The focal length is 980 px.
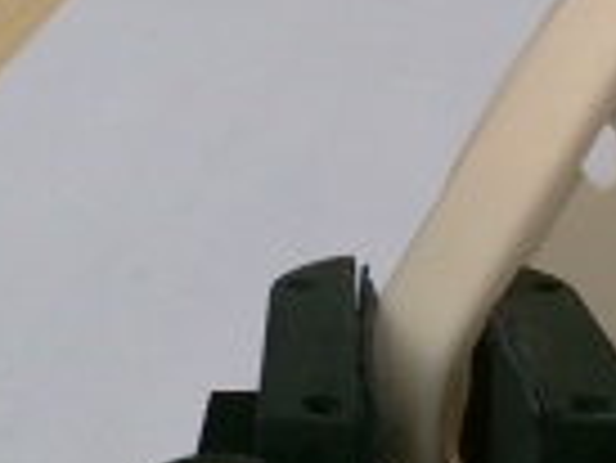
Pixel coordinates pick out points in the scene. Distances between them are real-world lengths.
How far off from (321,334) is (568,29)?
4.3 cm

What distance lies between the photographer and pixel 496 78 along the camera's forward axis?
1.217 feet

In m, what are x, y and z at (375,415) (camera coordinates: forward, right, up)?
(0.100, 0.007, -0.019)

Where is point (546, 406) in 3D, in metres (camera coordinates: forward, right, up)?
(0.078, 0.020, -0.014)

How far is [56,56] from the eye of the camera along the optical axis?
1.506ft

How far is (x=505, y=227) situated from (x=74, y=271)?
297 millimetres

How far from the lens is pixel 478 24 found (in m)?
0.39

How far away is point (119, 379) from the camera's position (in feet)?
1.11

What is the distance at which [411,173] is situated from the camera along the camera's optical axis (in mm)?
355

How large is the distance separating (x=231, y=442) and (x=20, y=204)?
331 millimetres

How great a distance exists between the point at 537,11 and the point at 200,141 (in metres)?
0.14

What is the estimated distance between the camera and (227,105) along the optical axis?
405 millimetres

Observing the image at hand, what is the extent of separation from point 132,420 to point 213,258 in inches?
2.64

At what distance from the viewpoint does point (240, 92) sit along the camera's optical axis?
1.340 ft

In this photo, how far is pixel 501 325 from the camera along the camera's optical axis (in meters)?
0.09

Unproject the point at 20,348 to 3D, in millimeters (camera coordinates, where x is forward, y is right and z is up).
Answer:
(360, -105, -43)

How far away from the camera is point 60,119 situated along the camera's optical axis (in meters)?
0.43
